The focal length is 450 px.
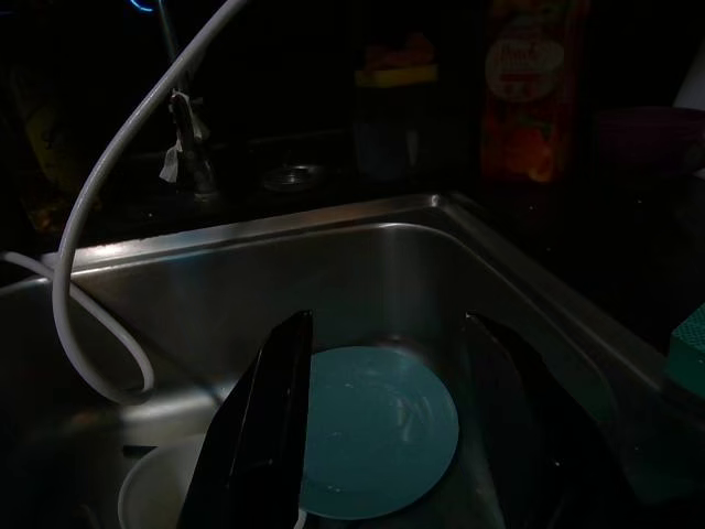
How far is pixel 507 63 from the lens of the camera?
1.415ft

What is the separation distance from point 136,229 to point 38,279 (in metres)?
0.100

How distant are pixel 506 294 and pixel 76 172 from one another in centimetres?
43.4

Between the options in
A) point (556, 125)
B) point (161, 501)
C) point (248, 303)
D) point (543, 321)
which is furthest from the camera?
point (248, 303)

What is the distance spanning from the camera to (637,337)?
259mm

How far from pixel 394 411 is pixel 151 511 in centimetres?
23.7

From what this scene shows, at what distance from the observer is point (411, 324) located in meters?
0.515

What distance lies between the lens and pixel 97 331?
45.6 centimetres

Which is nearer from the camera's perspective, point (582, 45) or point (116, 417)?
point (582, 45)

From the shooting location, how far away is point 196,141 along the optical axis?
0.453m

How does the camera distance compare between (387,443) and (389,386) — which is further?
(389,386)

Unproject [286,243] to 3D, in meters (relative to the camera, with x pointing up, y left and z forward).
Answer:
(0.014, 0.070, 0.474)

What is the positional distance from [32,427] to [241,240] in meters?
0.282

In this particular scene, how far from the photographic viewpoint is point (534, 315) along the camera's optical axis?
326 mm

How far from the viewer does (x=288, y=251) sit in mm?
478

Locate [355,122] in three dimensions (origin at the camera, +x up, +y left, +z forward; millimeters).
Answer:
(154, -2, 522)

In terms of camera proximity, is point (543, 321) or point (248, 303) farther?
point (248, 303)

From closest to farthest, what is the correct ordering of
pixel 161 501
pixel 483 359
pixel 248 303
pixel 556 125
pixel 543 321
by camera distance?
1. pixel 483 359
2. pixel 543 321
3. pixel 161 501
4. pixel 556 125
5. pixel 248 303

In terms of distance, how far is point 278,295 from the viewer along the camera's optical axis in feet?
1.620

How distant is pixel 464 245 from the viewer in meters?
0.428

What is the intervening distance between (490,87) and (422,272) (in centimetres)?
19.9

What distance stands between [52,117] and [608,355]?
1.665 ft

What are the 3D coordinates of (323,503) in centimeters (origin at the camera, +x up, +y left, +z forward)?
(-21.4, 2.6, 38.9)
